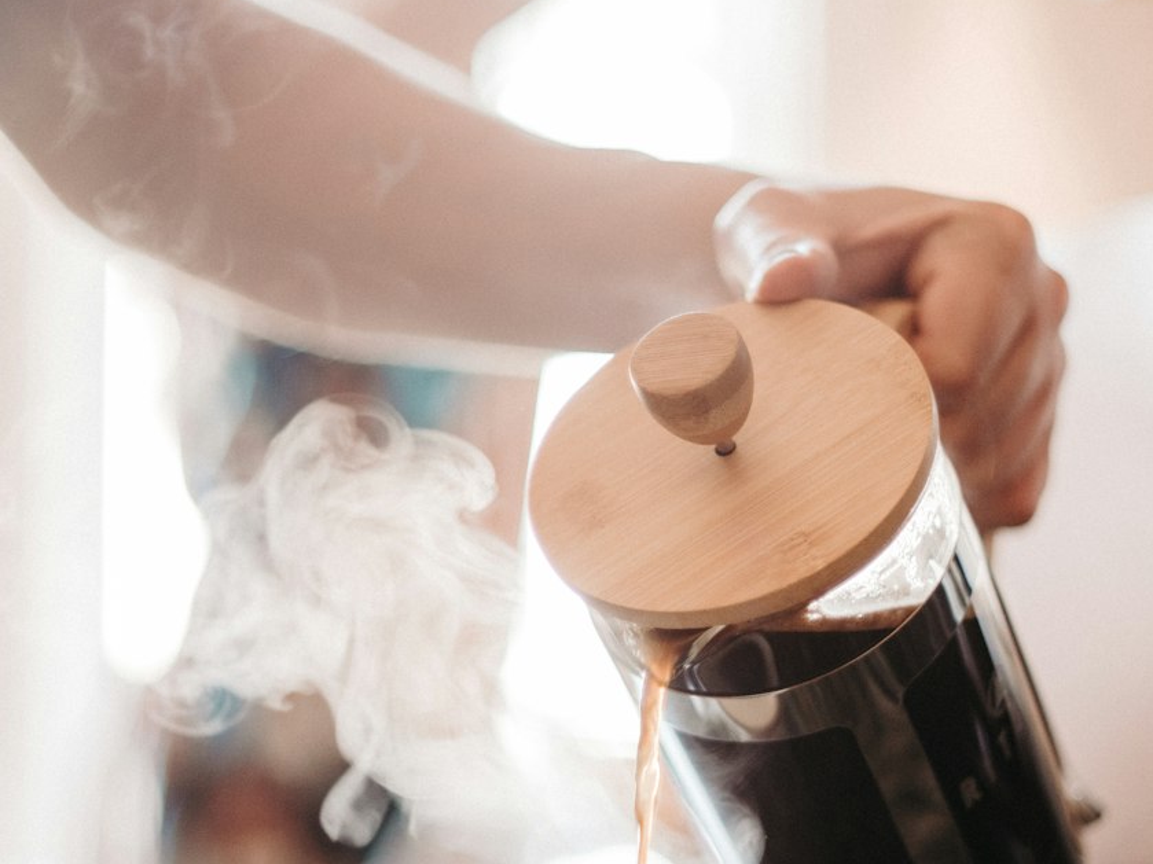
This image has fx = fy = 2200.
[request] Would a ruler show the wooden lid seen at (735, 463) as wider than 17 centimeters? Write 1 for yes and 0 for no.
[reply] 0
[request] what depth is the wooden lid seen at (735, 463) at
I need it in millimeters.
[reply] 535
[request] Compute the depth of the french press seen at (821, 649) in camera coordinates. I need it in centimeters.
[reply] 54.4
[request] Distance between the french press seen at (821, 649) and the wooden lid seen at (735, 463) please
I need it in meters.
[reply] 0.051
